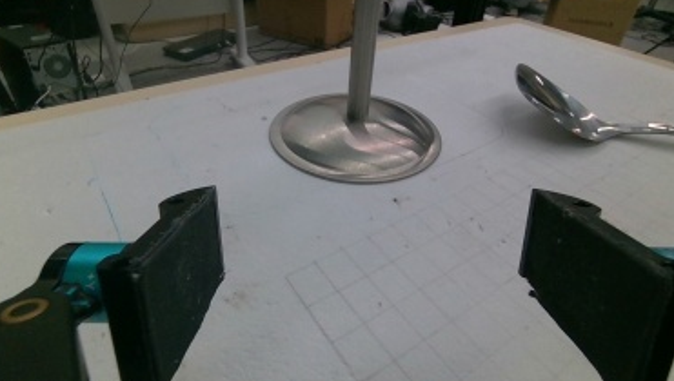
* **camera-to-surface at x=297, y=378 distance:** 0.179 meters.
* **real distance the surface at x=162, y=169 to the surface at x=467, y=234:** 0.226 meters.
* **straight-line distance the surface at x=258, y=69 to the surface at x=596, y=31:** 2.603 meters.
